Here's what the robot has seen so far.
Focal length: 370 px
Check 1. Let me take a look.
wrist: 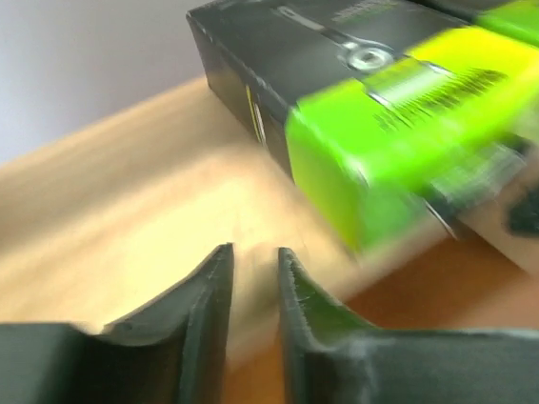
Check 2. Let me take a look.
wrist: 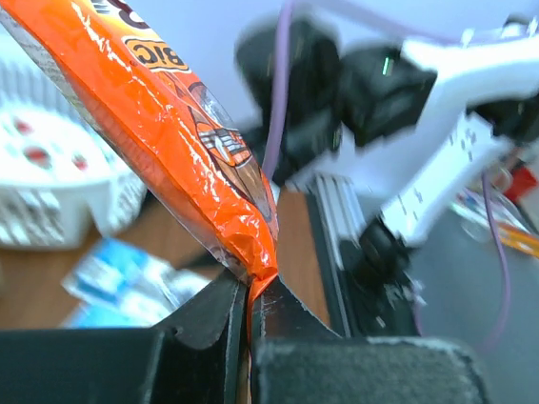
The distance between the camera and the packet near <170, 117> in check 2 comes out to 10.3 centimeters.
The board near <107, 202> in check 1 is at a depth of 20.7 centimeters.
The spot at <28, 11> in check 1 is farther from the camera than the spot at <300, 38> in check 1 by 8.5 centimeters.
